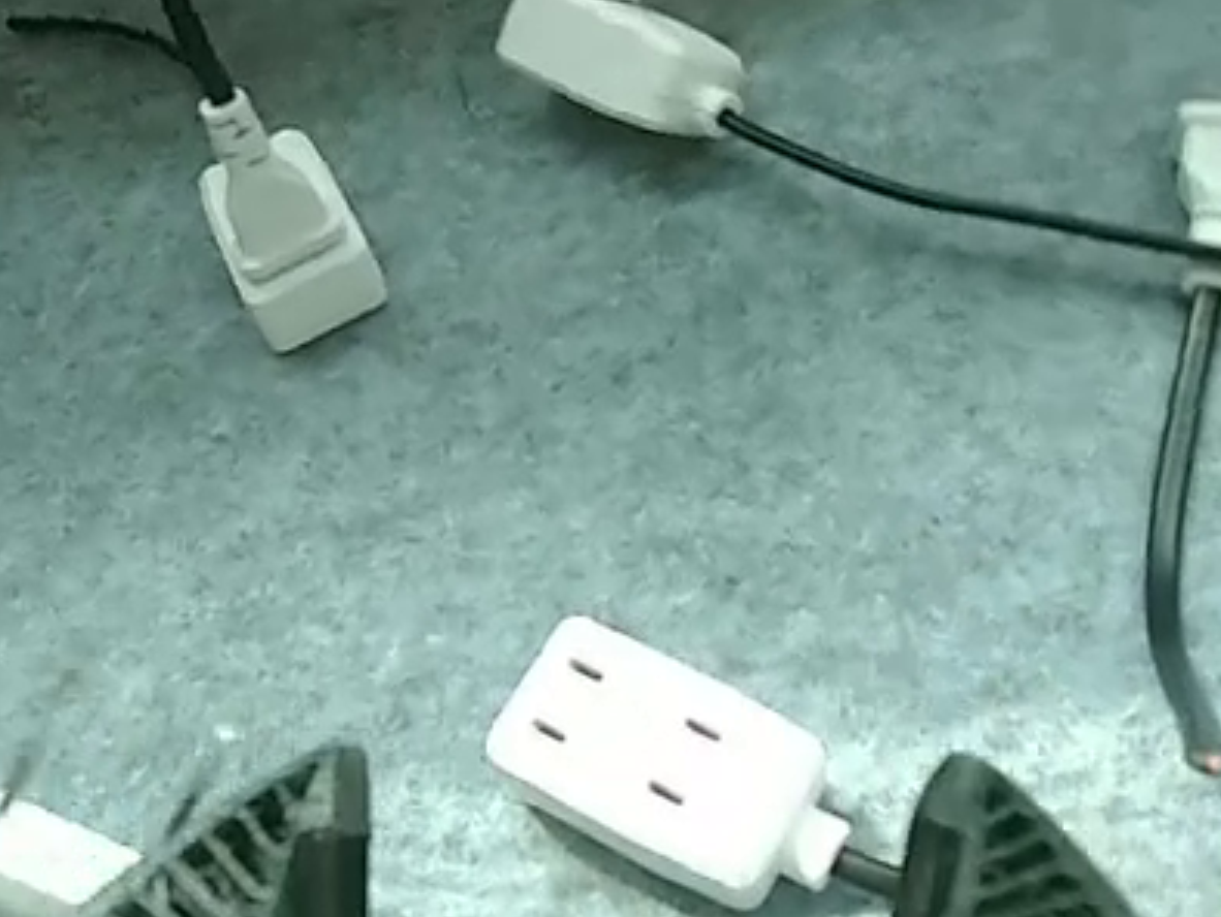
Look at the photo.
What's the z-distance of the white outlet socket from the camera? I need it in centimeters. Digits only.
21.7
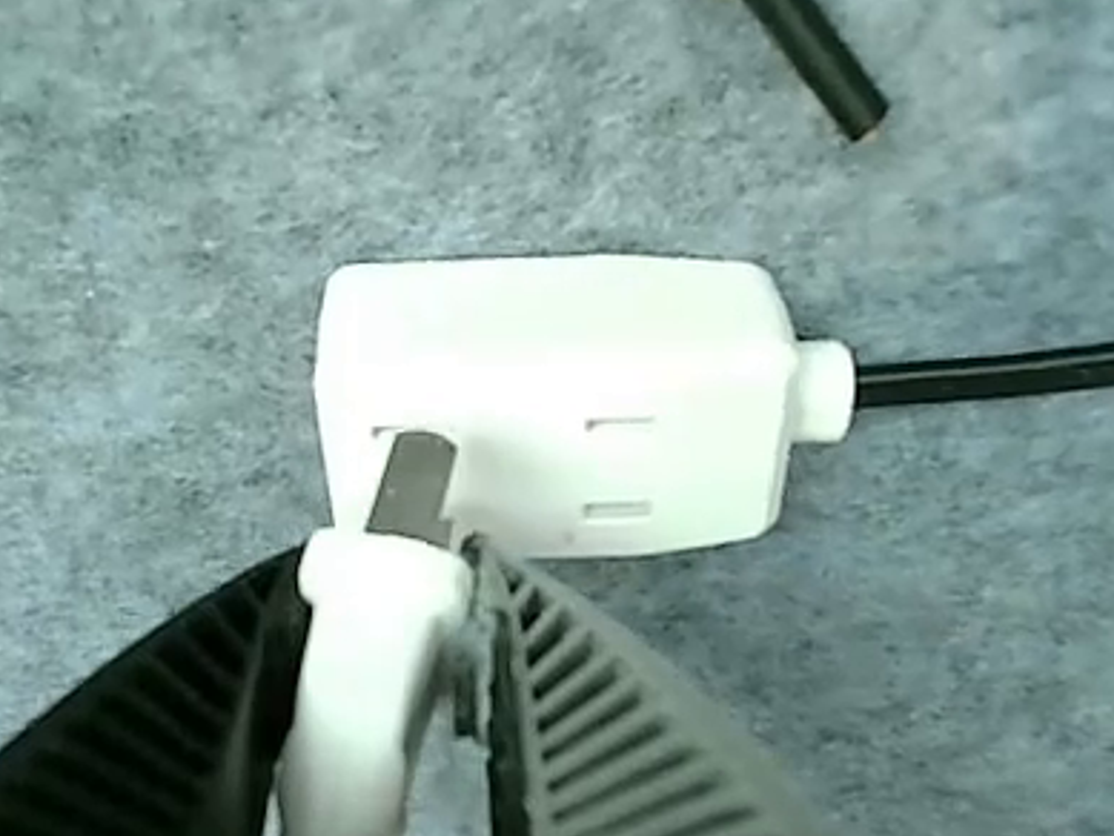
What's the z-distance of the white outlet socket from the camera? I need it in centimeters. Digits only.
13.2
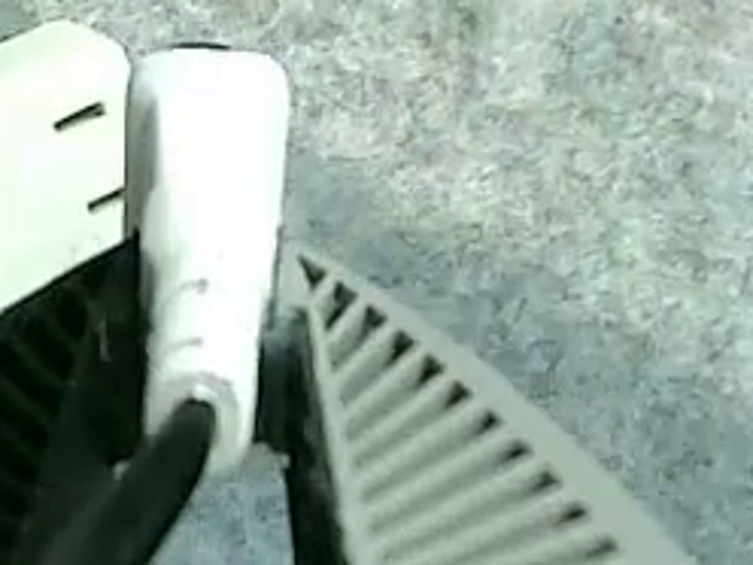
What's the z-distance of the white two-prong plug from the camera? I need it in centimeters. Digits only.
12.1
